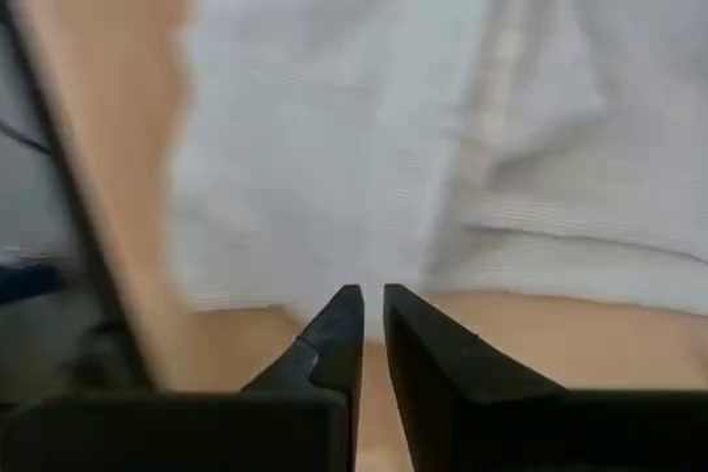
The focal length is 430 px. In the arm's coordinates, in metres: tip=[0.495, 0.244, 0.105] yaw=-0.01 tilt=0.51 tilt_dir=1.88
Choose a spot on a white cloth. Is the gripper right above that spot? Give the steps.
White cloth: pixel (458, 144)
Where the gripper would land: (388, 296)
Error right in the image ≈ 0.032 m
Error up in the image ≈ 0.066 m
Image right, in the arm's axes = (cos(yaw), sin(yaw)) = (cos(-0.01), sin(-0.01)) = (1.000, -0.010)
Image up, in the arm's axes = (-sin(yaw), cos(yaw)) = (0.010, 1.000)
Move = error right * image right + error up * image up = 0.032 * (1.000, -0.010) + 0.066 * (0.010, 1.000) = (0.033, 0.066) m
Goal = tip + move = (0.495, 0.244) + (0.033, 0.066) = (0.528, 0.310) m
Distance to move = sqrt(0.033^2 + 0.066^2) = 0.074 m
Lined up (within 0.02 m)? 0.074 >= 0.02, so no
